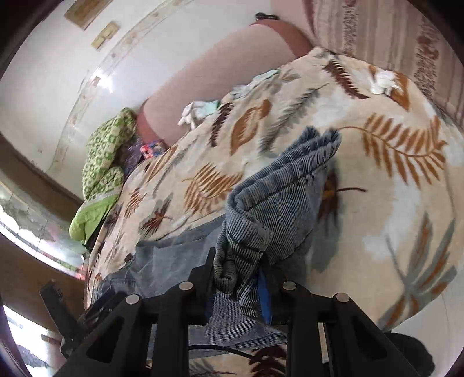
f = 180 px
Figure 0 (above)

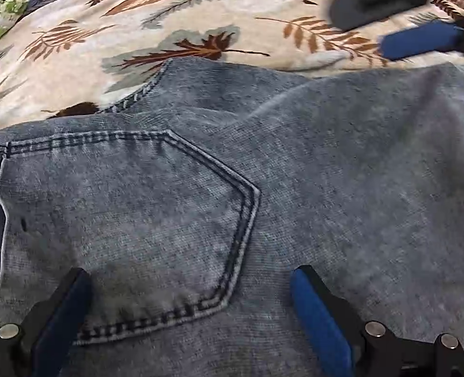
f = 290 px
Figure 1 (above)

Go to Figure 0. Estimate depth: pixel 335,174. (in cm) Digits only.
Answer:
20.3
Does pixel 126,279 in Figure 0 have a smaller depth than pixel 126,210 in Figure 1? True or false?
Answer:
false
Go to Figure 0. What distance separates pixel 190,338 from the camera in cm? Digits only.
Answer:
18.6
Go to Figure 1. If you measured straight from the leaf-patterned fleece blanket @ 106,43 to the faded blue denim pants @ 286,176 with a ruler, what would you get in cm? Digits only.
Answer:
28.3
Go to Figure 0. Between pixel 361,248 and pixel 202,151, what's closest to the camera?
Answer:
pixel 361,248
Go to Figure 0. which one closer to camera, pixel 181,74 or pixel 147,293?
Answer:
pixel 147,293
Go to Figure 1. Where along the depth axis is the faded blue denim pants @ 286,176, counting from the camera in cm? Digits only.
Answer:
13.8
